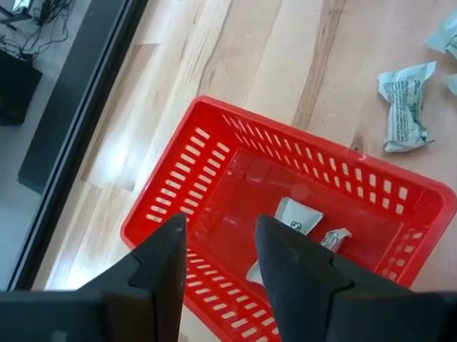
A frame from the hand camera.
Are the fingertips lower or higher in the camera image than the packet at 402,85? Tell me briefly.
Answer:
In the camera image, the fingertips appear lower than the packet at 402,85.
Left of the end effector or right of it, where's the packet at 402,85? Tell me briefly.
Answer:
Right!
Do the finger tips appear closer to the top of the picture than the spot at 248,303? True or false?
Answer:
True.
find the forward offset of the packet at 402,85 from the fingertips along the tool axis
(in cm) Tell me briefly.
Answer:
Still 9.6 centimetres.
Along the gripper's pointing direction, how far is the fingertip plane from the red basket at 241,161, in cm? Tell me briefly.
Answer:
Something like 12.9 centimetres.
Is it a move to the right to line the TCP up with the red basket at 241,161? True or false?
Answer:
True
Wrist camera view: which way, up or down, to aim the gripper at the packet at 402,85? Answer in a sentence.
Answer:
I'd say up.
